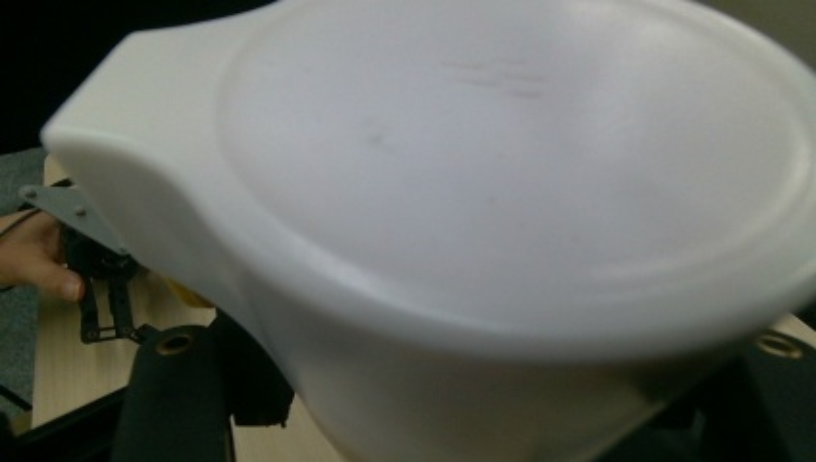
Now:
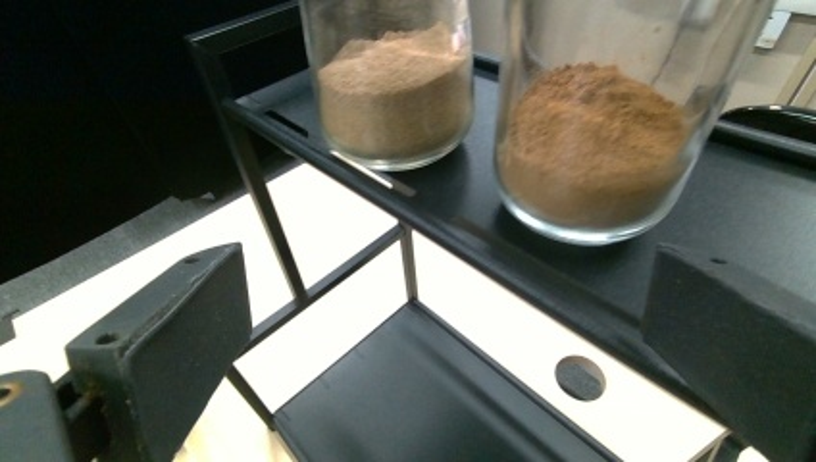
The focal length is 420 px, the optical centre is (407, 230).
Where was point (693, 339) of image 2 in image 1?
on the gripper
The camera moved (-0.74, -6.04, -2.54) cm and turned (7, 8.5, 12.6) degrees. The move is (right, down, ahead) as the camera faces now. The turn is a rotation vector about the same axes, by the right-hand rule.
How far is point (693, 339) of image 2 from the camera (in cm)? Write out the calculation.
In image 1: it moves with the camera, so can't triangulate
Depth by eye ≈ 7.8 cm
